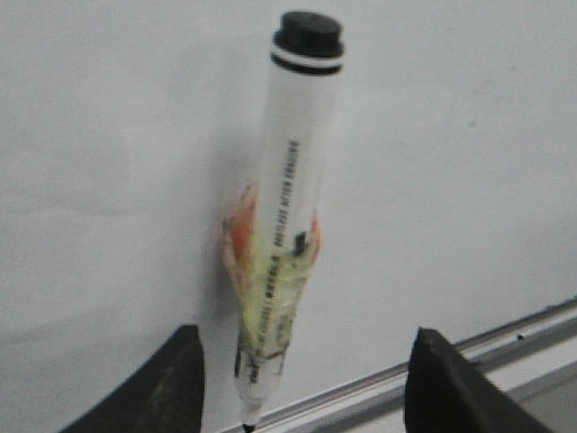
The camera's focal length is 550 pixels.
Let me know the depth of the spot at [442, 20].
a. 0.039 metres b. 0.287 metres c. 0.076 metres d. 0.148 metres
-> d
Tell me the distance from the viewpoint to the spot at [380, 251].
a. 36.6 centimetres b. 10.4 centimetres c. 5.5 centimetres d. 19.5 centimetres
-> d
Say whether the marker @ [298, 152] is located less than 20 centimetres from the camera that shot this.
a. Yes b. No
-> a
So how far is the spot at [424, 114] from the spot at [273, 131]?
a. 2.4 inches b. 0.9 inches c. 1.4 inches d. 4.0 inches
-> a
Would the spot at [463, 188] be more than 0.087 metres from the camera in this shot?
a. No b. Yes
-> b
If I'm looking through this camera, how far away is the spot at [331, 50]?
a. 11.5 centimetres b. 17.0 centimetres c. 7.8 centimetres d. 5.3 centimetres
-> a
